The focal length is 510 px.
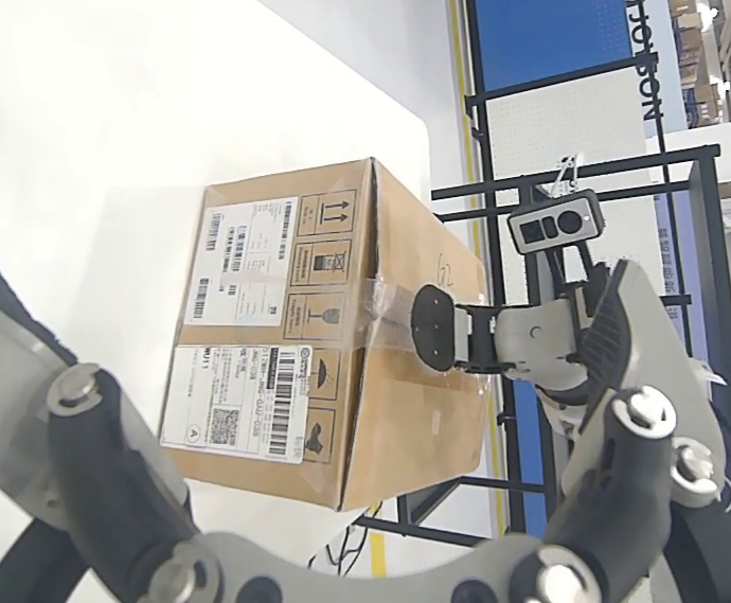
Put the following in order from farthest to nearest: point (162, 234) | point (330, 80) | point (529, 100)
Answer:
point (529, 100)
point (330, 80)
point (162, 234)

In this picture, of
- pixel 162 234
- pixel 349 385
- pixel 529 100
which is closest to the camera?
pixel 349 385

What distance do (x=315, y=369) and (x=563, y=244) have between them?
0.210 metres

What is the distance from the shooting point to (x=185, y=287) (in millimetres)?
412

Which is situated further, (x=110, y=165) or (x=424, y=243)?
(x=424, y=243)

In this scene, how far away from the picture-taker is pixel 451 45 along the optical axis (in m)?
3.146

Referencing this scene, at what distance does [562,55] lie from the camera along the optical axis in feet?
9.976

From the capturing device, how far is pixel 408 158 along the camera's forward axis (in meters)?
0.836

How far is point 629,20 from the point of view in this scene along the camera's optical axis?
2844 millimetres

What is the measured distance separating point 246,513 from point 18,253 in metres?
0.304

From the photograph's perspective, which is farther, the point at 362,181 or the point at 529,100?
the point at 529,100

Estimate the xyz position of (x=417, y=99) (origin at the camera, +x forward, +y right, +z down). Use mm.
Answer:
(2565, 275, -1058)

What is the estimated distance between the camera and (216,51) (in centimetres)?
44.4

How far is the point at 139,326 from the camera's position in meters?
0.376

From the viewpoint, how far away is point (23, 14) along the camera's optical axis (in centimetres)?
29.5

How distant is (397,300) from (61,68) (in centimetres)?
27.8

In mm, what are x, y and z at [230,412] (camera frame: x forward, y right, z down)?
(363, -94, 77)

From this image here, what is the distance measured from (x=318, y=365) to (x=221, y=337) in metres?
0.088

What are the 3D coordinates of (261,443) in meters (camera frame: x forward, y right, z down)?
(0.346, -0.069, 0.093)

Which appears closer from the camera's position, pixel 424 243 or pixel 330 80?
pixel 424 243

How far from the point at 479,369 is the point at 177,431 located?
0.223 meters

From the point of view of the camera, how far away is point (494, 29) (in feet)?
10.577

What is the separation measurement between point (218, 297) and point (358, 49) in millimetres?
1937
